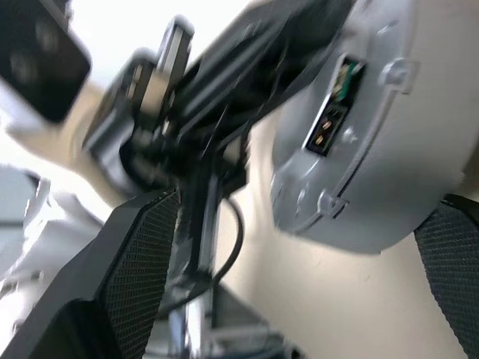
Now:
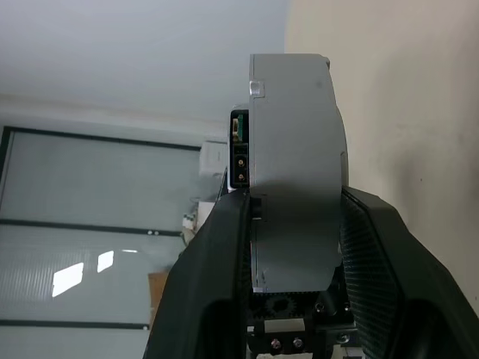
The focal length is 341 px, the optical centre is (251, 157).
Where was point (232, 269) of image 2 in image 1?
on the gripper
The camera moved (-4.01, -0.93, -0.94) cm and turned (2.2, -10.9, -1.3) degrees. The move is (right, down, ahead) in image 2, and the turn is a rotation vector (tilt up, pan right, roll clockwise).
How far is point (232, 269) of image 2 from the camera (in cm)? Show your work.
Match in image 1: it moves with the camera, so can't triangulate
Depth ≈ 6.2 cm
